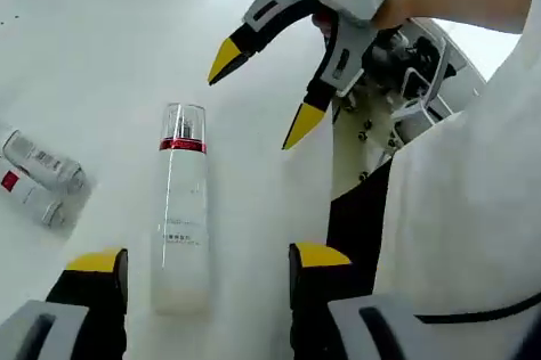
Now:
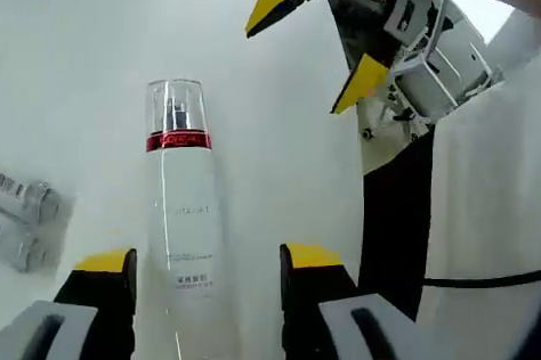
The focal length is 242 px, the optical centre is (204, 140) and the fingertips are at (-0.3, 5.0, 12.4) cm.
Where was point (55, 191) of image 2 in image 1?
[83, 172]
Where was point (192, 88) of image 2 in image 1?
[198, 112]
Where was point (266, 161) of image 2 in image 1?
[250, 170]
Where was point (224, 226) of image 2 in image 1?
[212, 216]
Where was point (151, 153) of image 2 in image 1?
[162, 151]
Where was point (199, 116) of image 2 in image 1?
[200, 132]
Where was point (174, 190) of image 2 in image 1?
[176, 181]
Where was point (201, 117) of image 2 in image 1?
[201, 133]
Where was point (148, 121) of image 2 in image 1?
[163, 129]
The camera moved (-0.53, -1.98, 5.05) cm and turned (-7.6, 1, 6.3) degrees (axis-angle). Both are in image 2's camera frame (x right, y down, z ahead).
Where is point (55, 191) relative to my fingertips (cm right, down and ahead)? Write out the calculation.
In image 1: (83, 172)
Lens distortion: noticeable, but triangulation still works here
Corrected for the turn = (83, 172) rotated by (7.6, -1, -6.3) degrees = (82, 153)
Parallax in y = 153 - 191 = -38 px
Pixels from centre = 153 - 140 = 13 px
Depth = (focal length · move down - pixels from centre · move ahead) / parallax = (242 · (-1.98) - 13 · 5.05) / (-38) = (-479.16 - 65.65) / (-38) = -544.81 / (-38) = 14.3 cm
Right of the camera ≈ -10.5 cm
Down from the camera ≈ 3.6 cm
From the fingertips = (right, down, depth) - fingertips = (-10.5, 3.6, 14.3) - (-0.3, 5.0, 12.4) = (-10.2, -1.4, 1.9) cm
Between the fingers? no
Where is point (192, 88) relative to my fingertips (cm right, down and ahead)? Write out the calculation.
In image 1: (198, 112)
Lens distortion: small
Corrected for the turn = (198, 112) rotated by (7.6, -1, -6.3) degrees = (189, 80)
Parallax in y = 80 - 88 = -8 px, too small to triangulate
Depth by eye ≈ 14.9 cm
Right of the camera = (x - centre x) · depth / focal length = (192 - 204) · 14.9 / 242 = -0.7 cm
Down from the camera = (y - centre y) · depth / focal length = (88 - 140) · 14.9 / 242 = -3.2 cm
From the fingertips = (right, down, depth) - fingertips = (-0.7, -3.2, 14.9) - (-0.3, 5.0, 12.4) = (-0.4, -8.2, 2.5) cm
Between the fingers? no
